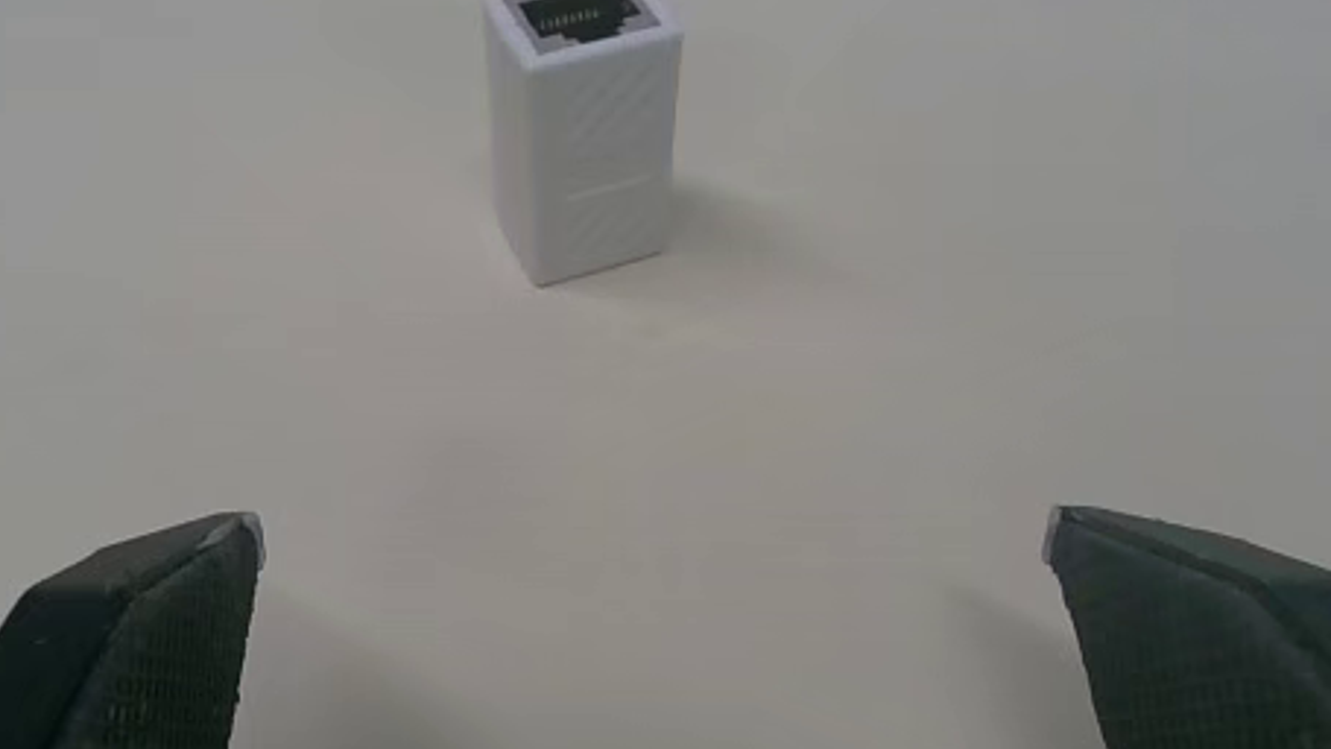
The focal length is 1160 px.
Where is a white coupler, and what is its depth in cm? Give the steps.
Position in the image: (583, 127)
Opposite edges: (489, 132), (673, 122)
Apparent size = sqrt((673 - 489)**2 + (132 - 122)**2) = 184 px
Physical size ~ 2.3 cm
Distance = focal length * physical size / apparent size = 1160 * 2.3 / 184 = 14.5 cm
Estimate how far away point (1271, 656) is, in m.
0.069
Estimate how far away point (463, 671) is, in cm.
11.8
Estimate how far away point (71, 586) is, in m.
0.074
